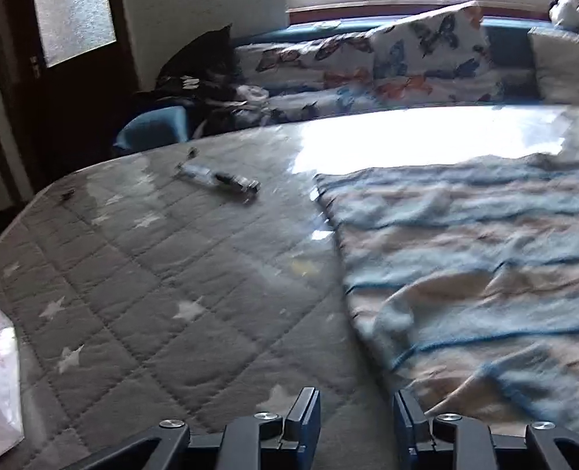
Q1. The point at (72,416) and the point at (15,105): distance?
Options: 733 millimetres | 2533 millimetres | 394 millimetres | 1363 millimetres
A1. 2533 millimetres

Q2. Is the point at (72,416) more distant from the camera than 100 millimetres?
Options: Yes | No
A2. Yes

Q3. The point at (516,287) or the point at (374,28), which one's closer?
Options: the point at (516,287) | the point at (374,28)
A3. the point at (516,287)

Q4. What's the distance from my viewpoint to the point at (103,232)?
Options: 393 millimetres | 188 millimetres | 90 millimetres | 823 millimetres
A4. 393 millimetres

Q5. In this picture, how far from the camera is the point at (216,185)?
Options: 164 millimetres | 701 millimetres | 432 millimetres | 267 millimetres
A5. 432 millimetres

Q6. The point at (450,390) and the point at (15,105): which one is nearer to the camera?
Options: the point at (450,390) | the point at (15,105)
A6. the point at (450,390)

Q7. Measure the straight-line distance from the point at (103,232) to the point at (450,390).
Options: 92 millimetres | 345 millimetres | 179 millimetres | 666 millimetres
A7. 345 millimetres

